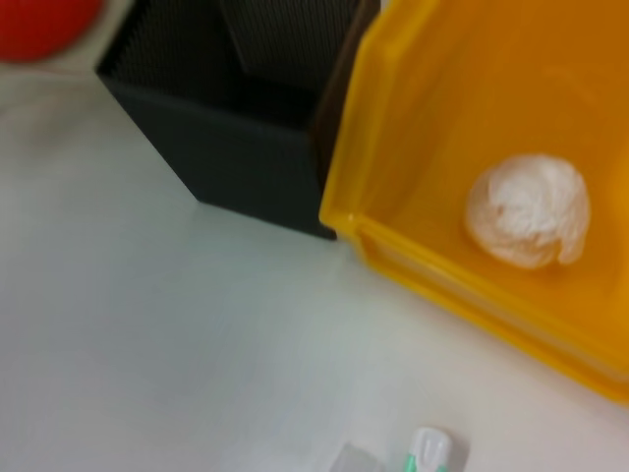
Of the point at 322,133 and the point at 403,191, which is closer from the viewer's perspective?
the point at 322,133

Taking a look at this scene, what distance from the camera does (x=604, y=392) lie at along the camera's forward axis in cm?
20.5

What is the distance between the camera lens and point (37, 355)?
0.865 ft

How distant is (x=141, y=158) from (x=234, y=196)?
0.07 metres

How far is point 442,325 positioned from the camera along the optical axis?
0.25 metres

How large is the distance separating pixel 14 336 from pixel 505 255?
21.4cm

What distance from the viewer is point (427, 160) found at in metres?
0.27

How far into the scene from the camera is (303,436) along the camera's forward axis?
9.47 inches

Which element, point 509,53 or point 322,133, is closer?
point 322,133

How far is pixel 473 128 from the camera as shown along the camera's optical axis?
0.904 feet

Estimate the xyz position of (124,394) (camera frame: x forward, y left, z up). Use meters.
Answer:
(0.254, 0.083, -0.067)

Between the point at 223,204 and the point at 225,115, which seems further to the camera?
the point at 223,204

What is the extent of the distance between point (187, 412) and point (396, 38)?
0.17m

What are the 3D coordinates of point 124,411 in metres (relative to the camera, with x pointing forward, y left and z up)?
(0.251, 0.082, -0.073)

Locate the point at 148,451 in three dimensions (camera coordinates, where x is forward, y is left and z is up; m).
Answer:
(0.245, 0.070, -0.087)

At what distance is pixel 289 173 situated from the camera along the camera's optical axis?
0.665 feet

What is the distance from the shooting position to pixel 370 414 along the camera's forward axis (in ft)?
0.79

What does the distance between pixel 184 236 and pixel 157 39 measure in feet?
0.31

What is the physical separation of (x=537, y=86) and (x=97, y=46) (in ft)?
0.73

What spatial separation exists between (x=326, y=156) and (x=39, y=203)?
0.17 m

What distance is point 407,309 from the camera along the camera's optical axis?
0.25m
